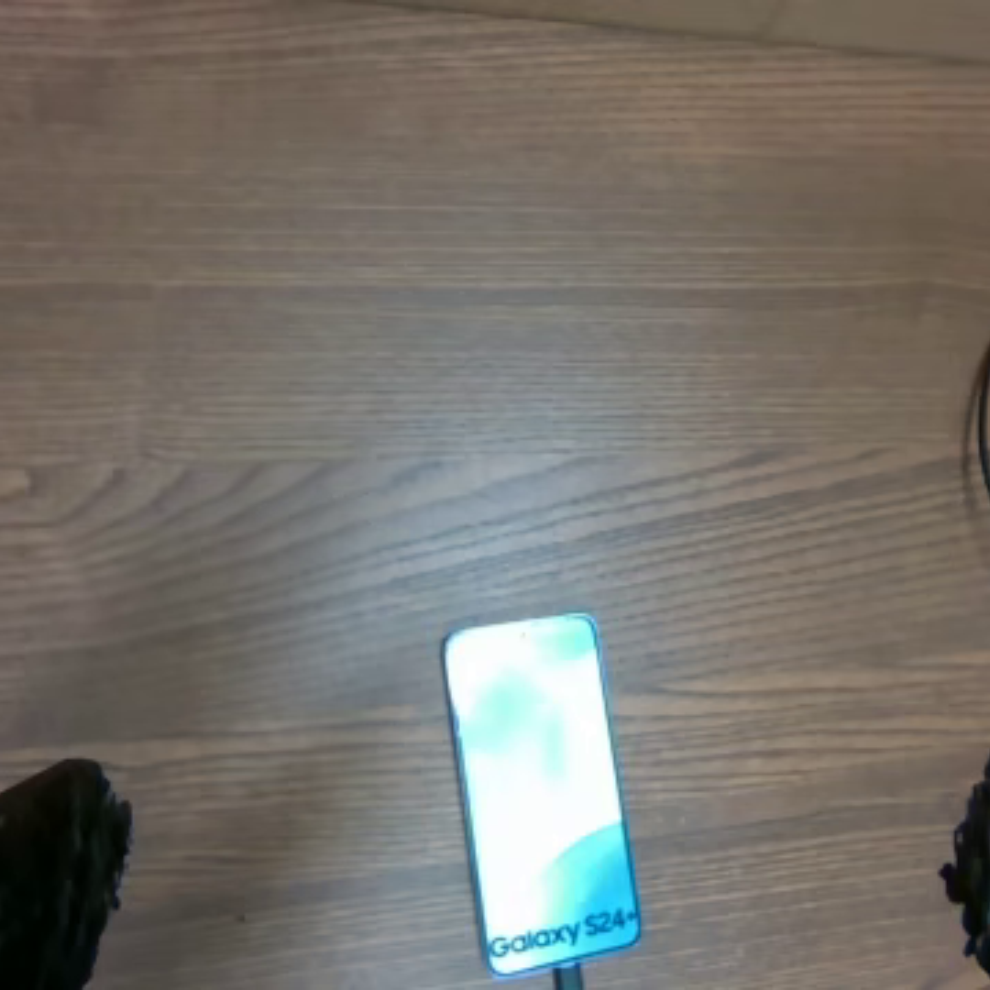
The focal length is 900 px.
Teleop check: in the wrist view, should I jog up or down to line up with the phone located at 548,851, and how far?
down: 25.8 cm

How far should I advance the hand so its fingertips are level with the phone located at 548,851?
about 22.9 cm

